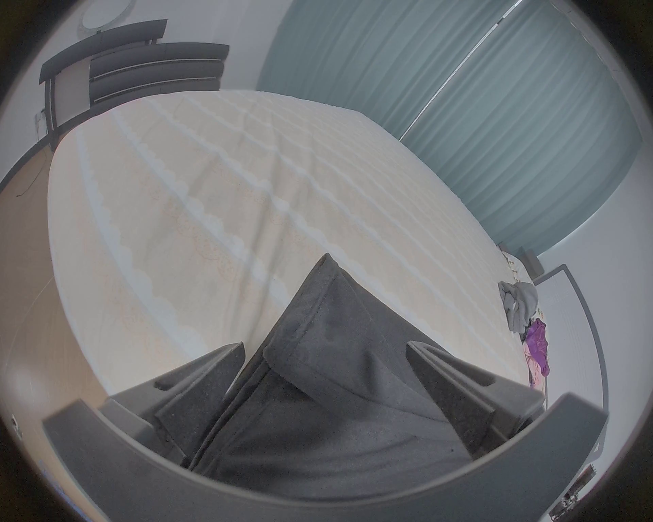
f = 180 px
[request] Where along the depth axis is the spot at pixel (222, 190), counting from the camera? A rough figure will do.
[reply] 0.16 metres.
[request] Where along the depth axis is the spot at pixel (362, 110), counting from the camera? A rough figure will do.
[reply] 1.19 metres.
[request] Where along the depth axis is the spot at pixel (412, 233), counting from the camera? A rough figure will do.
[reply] 0.30 metres.
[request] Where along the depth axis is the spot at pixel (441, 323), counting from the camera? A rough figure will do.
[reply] 0.22 metres.
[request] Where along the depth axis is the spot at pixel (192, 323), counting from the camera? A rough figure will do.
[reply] 0.10 metres.
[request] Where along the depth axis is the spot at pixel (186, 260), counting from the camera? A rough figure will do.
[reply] 0.12 metres.
